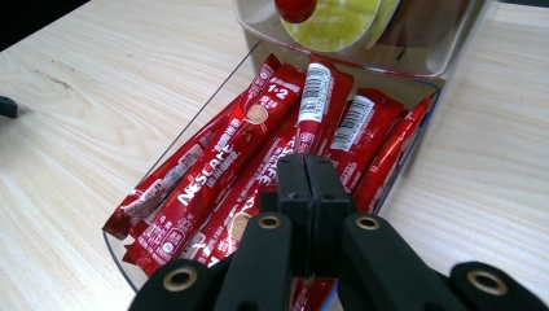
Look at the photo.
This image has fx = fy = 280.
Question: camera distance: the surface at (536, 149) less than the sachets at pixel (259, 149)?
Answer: No

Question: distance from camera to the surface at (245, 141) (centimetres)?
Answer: About 16 centimetres

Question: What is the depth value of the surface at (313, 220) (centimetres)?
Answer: About 8 centimetres

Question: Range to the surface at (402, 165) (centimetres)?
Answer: About 14 centimetres

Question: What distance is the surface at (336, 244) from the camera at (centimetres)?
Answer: About 8 centimetres

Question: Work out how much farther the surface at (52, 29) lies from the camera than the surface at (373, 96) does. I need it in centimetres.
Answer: About 30 centimetres

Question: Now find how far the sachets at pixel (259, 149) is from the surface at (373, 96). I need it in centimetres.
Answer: About 7 centimetres

